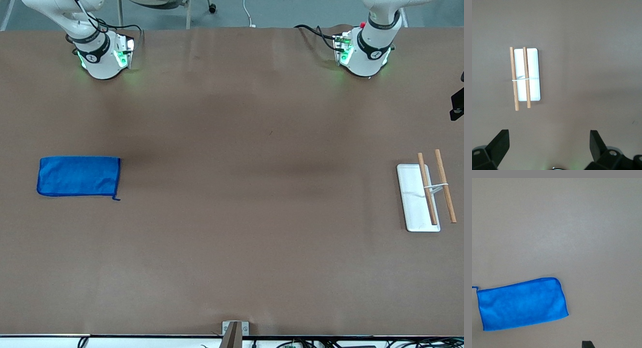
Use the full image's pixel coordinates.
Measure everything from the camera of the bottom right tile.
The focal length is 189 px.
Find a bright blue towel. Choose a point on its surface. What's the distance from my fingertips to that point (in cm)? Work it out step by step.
Where the fingertips would meet: pixel (526, 344), depth: about 16.4 cm
Bright blue towel: pixel (522, 304), depth: about 64.9 cm
Ahead = object depth - fingertip depth = 64.9 - 16.4 = 48.5 cm
Right of the fingertips: about -4.4 cm
Down from the fingertips: about 3.7 cm
Total distance = sqrt(ahead^2 + right^2 + down^2) = sqrt(48.5^2 + (-4.4)^2 + 3.7^2) = 48.8 cm
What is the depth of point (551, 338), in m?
0.662
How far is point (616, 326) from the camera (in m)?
0.660
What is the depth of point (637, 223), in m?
0.630
